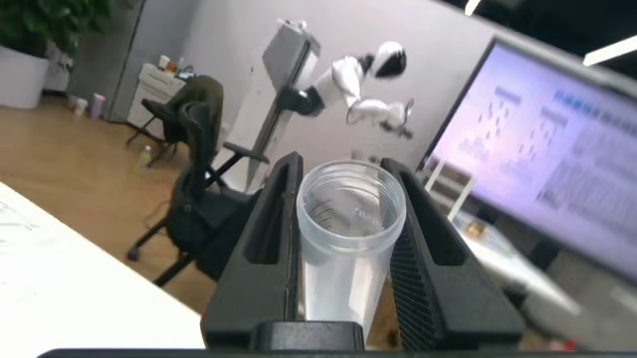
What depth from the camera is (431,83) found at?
2826mm

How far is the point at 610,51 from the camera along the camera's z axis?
149.51 inches

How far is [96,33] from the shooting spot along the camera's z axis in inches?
108.45

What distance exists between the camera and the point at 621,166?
2.320 m

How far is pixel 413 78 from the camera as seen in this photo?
9.389ft

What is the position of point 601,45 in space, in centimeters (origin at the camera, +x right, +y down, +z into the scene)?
(352.3, -169.4, 394.2)

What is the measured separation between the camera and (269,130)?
1926mm

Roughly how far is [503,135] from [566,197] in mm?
672

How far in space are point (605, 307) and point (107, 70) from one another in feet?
15.834

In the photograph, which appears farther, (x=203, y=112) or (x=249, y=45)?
(x=249, y=45)

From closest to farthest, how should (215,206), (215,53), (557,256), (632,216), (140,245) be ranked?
1. (215,206)
2. (140,245)
3. (632,216)
4. (557,256)
5. (215,53)

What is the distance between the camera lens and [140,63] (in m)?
2.925

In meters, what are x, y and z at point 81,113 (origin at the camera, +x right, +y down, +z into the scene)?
(-2.045, -0.599, 2.784)

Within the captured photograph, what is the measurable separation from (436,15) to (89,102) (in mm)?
3136

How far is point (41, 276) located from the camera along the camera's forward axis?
0.336 meters

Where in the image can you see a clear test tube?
[343,239]

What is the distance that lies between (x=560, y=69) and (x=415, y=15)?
121.1 cm

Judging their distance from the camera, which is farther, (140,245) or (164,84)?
(164,84)
